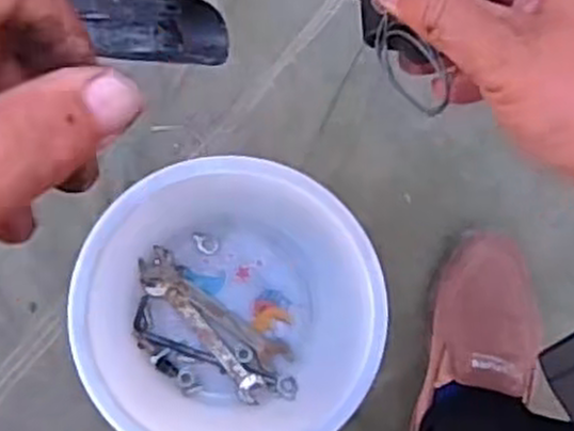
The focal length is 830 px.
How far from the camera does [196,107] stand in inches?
29.68

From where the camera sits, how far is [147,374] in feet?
2.365

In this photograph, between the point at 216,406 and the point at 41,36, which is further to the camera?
the point at 216,406

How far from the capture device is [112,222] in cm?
67.4

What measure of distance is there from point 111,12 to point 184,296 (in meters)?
0.252

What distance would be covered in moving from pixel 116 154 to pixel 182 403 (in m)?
0.229

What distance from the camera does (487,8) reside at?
0.304 meters

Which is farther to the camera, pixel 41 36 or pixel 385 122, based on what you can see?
pixel 385 122

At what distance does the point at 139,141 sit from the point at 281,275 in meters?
0.177

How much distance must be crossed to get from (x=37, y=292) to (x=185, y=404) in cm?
16.4

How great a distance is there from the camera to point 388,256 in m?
0.764

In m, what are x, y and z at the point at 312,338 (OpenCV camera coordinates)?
(0.023, 0.111, 0.749)

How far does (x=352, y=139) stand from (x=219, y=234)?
0.150 metres

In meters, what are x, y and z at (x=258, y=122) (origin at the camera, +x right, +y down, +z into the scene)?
(-0.026, -0.085, 0.759)

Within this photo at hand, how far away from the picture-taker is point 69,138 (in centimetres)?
19.6

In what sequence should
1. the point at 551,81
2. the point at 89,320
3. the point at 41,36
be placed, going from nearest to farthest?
the point at 41,36 < the point at 551,81 < the point at 89,320

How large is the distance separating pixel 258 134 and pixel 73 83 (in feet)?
1.834

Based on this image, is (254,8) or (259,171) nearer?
(259,171)

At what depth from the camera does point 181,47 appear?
67.5 cm

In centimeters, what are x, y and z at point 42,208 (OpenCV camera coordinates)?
(-21.6, -0.6, 73.2)

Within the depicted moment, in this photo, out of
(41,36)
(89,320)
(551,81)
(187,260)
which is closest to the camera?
(41,36)

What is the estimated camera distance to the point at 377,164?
764 millimetres

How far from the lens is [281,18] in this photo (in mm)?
775
